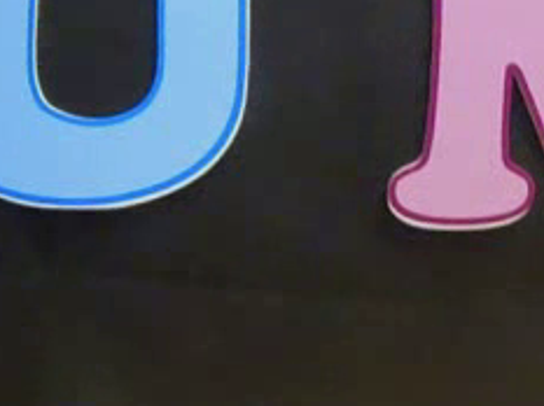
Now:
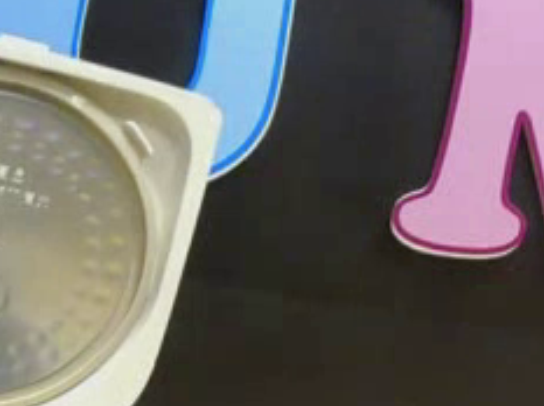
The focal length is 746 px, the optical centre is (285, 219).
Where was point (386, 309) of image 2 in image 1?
[397, 292]
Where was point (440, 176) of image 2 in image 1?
[433, 144]
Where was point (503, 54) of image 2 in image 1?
[481, 7]
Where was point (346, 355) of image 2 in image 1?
[367, 346]
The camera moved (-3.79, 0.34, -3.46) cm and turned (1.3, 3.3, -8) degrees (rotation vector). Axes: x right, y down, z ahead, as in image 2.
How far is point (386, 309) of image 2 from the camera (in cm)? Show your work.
Match in image 1: (397, 292)
Lens distortion: too large to triangulate
Depth ≈ 62.5 cm
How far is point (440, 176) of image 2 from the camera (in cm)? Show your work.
Match in image 1: (433, 144)
Lens distortion: too large to triangulate
Depth ≈ 59.5 cm
